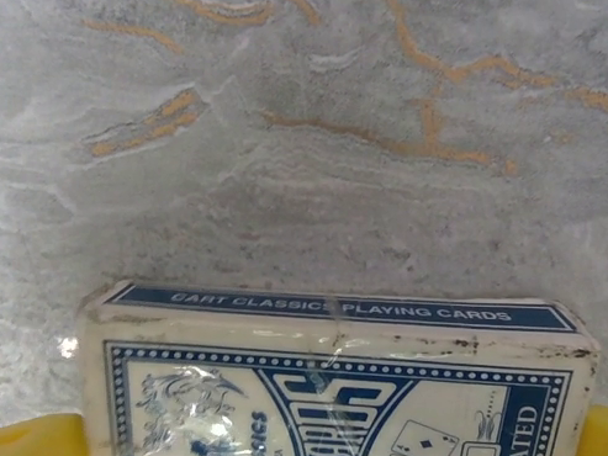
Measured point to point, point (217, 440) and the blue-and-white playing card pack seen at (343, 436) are 0.023 metres apart.
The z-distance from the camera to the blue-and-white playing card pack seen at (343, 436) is 0.085 metres.
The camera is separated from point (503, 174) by 0.090 metres.
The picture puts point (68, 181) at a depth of 0.095 metres.
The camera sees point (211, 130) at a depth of 0.091 metres.
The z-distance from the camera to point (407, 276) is 0.095 metres.
